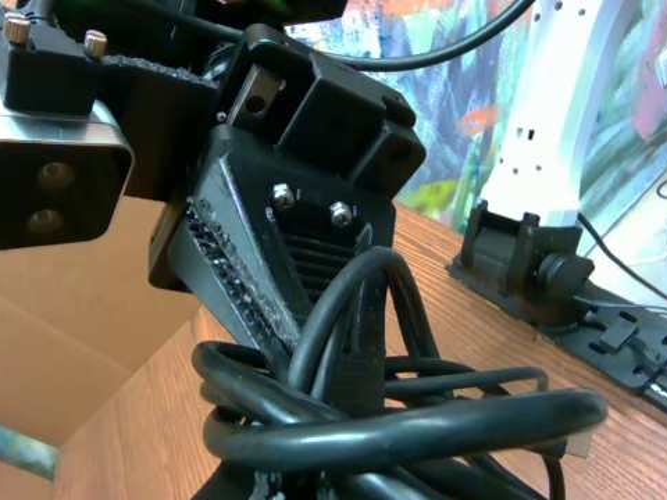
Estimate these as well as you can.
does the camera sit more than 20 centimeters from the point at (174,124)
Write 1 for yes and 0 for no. 0
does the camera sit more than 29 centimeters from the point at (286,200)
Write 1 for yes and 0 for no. 0
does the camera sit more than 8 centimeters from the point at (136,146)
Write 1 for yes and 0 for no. 1
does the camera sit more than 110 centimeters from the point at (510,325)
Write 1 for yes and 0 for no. 0
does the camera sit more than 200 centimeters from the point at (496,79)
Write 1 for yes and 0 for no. 0
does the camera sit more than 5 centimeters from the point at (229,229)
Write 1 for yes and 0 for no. 1
